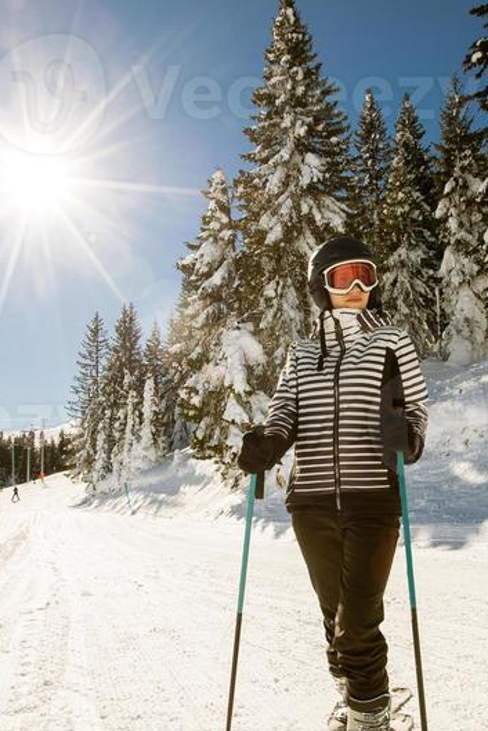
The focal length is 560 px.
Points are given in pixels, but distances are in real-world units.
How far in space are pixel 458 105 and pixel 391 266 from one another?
34.9 ft

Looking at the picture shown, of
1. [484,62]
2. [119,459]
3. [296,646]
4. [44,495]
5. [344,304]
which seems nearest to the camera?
[344,304]

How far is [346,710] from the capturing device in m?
2.59

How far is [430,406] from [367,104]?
26.5 meters

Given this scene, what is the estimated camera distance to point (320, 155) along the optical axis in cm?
2052

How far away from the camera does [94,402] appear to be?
6344 cm

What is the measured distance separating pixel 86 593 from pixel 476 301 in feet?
71.7

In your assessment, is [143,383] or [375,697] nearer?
[375,697]

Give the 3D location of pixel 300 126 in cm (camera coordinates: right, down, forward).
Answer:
(201, -775, 1964)

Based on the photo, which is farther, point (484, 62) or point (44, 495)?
point (44, 495)

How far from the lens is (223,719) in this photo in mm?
2910

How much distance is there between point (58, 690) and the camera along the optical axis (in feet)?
11.5

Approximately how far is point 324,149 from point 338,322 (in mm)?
19261

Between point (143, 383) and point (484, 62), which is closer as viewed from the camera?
point (484, 62)

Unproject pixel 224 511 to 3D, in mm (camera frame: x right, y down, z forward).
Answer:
(-624, 5084, 18609)

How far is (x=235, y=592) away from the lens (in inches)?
239

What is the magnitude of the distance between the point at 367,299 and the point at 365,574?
1453mm

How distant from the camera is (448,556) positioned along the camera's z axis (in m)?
6.56

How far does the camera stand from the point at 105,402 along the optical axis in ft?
191

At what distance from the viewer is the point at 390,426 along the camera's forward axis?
8.50 feet

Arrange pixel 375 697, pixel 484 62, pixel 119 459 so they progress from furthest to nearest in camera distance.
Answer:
pixel 119 459, pixel 484 62, pixel 375 697

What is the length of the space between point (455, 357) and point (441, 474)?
14.5 meters

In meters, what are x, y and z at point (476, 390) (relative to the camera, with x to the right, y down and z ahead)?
(6.86, 0.78, 15.75)
